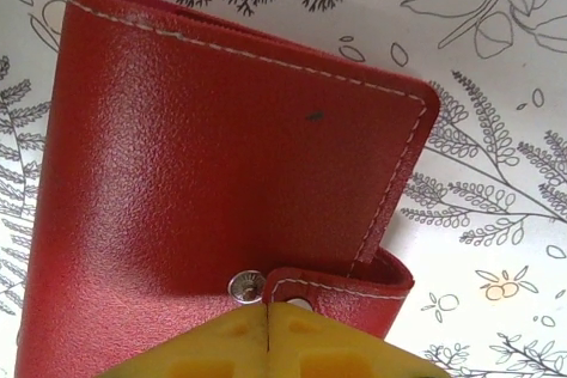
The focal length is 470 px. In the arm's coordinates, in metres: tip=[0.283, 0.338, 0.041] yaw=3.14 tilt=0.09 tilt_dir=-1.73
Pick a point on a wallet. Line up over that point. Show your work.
Wallet: at (229, 163)
Where the gripper would land: (265, 300)
Error right in the picture ≈ -0.007 m
Error up in the picture ≈ 0.033 m
Picture right, in the arm's axes = (cos(yaw), sin(yaw)) = (cos(3.14), sin(3.14)) = (-1.000, 0.002)
Picture up, in the arm's axes = (-sin(yaw), cos(yaw)) = (-0.002, -1.000)
Move = error right × picture right + error up × picture up = -0.007 × (-1.000, 0.002) + 0.033 × (-0.002, -1.000) = (0.007, -0.033) m
New position = tip + move = (0.283, 0.338) + (0.007, -0.033) = (0.290, 0.305) m
Distance to move = √(0.007² + (-0.033)²) = 0.034 m
Lined up before moving (within 0.02 m)? 0.034 ≥ 0.02, so no
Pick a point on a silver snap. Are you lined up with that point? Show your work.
Silver snap: at (248, 285)
Where the gripper would land: (265, 300)
Error right in the picture ≈ -0.004 m
Error up in the picture ≈ 0.004 m
Picture right, in the arm's axes = (cos(yaw), sin(yaw)) = (cos(3.14), sin(3.14)) = (-1.000, 0.002)
Picture up, in the arm's axes = (-sin(yaw), cos(yaw)) = (-0.002, -1.000)
Move = error right × picture right + error up × picture up = -0.004 × (-1.000, 0.002) + 0.004 × (-0.002, -1.000) = (0.004, -0.004) m
New position = tip + move = (0.283, 0.338) + (0.004, -0.004) = (0.287, 0.334) m
Distance to move = √(0.004² + (-0.004)²) = 0.006 m
Lined up (within 0.02 m)? 0.006 < 0.02, so yes
